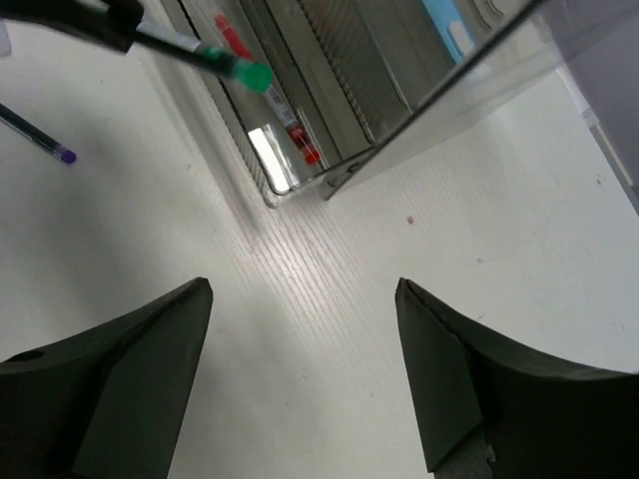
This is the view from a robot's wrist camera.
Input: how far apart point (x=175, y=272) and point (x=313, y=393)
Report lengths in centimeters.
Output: About 14 centimeters.
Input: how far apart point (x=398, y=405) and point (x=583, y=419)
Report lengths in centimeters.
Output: About 29 centimeters.
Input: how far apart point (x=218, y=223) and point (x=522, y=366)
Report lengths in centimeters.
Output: About 26 centimeters.
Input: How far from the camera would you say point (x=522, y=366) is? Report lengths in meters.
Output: The camera is 0.07 meters from point (x=522, y=366).
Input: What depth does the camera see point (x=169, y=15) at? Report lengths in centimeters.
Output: The depth is 31 centimeters.
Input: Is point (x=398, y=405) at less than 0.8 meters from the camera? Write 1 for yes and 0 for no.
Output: 1
